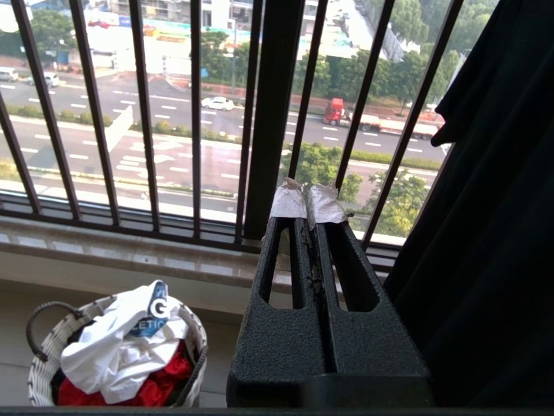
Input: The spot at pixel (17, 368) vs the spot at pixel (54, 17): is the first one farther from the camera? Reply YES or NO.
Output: YES
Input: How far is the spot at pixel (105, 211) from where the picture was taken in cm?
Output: 120.0
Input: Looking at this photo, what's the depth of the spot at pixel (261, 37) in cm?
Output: 82.0
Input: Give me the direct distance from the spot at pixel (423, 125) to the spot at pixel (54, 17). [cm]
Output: 88.8
